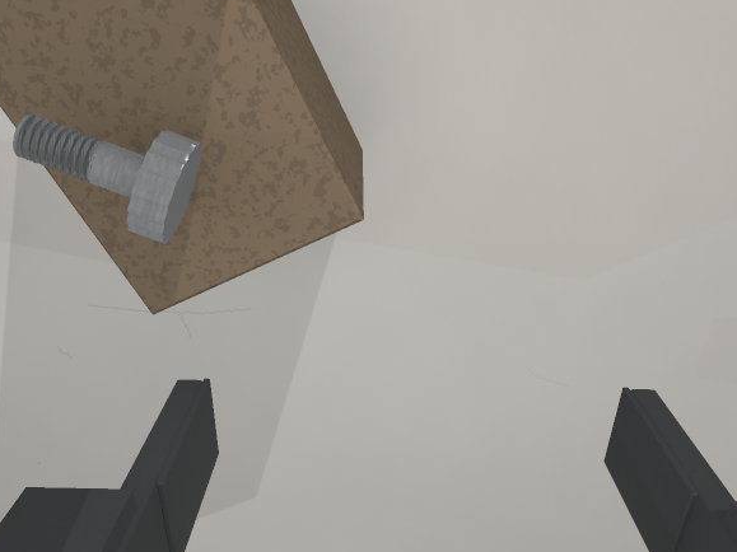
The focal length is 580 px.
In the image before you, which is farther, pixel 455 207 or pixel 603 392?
pixel 603 392

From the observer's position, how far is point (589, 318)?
20.1cm

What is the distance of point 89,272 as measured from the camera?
7.53 inches

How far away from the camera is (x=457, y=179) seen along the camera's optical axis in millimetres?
180

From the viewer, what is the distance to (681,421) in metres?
0.221

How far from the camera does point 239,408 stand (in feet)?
0.708

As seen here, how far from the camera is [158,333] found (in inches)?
7.94

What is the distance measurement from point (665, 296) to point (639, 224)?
30 millimetres

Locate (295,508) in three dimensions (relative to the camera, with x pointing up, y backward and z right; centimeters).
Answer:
(-9.6, -23.8, -3.0)

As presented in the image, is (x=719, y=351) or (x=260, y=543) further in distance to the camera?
(x=260, y=543)

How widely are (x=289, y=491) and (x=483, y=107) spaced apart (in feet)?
0.541

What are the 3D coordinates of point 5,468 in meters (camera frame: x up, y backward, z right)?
(-0.076, -0.227, -0.142)

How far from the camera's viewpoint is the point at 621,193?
18.2cm

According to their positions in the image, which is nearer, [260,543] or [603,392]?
[603,392]

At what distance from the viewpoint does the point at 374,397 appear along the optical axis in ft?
0.704

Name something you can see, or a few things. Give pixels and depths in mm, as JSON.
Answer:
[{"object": "bolt", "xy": [119, 171], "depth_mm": 99}, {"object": "box", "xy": [187, 84], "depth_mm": 106}]

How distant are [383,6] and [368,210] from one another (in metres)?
0.058

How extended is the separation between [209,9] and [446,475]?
0.626 feet
